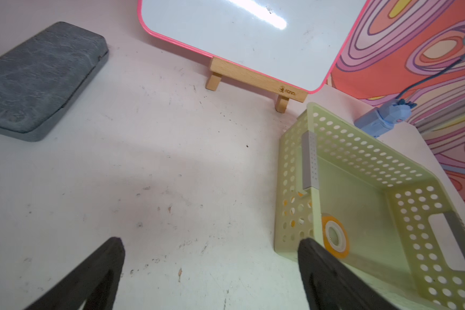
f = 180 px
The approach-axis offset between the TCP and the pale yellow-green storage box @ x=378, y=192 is 23.0 cm.
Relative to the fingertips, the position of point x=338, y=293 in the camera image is lower.
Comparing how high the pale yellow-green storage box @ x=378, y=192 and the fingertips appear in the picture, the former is higher.
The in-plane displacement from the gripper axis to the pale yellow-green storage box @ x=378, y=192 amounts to 34.6 cm right and 15.8 cm down.
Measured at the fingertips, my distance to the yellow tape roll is 27.0 cm.
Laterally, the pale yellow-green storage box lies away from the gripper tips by 34.6 cm right.
